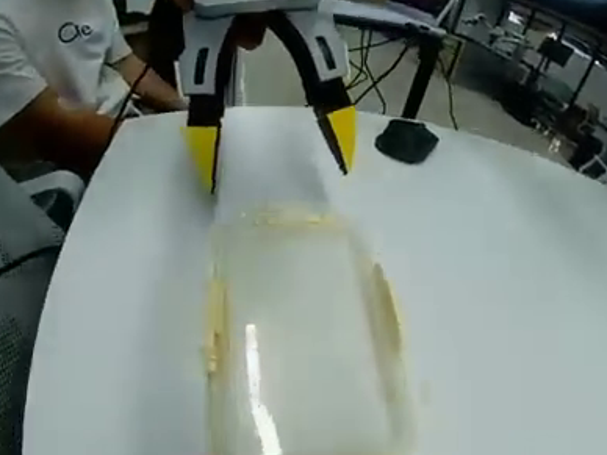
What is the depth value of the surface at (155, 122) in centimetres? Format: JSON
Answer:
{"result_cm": 37.9}
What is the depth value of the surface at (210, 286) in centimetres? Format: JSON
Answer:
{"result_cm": 20.6}
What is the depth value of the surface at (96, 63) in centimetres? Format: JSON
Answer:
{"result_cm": 52.6}
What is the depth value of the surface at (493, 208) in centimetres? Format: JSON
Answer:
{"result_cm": 33.8}
